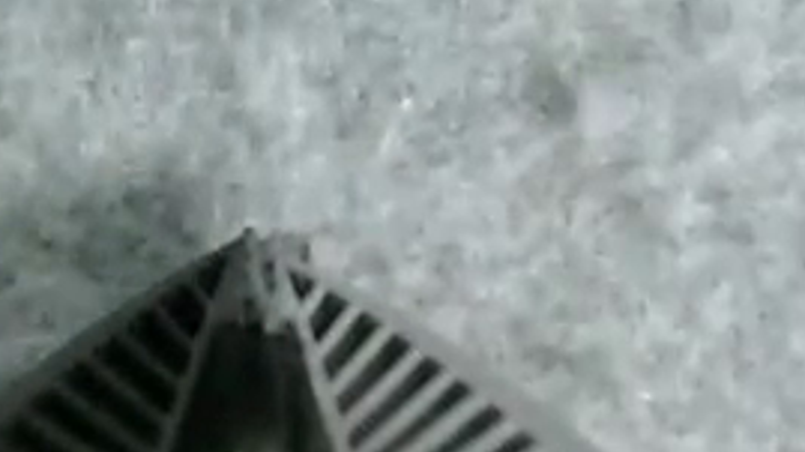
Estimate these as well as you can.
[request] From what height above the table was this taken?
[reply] 142 mm
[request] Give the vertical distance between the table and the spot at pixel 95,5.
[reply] 0 mm
